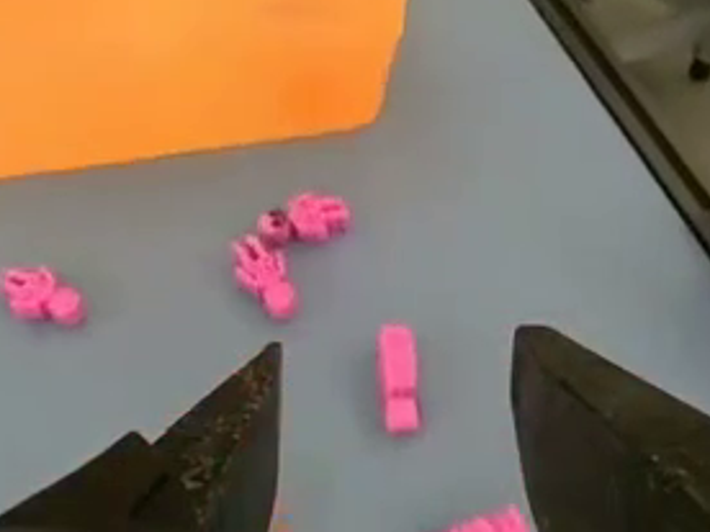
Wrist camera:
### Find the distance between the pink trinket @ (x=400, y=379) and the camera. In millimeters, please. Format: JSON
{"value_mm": 279}

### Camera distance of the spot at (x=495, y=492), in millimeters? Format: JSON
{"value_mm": 272}

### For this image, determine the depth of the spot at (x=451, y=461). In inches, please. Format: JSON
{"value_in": 10.9}

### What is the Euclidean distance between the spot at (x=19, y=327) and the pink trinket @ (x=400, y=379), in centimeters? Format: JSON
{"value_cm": 14.3}

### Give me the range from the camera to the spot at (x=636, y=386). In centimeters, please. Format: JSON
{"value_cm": 8.8}

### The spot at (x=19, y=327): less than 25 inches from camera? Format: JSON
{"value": true}

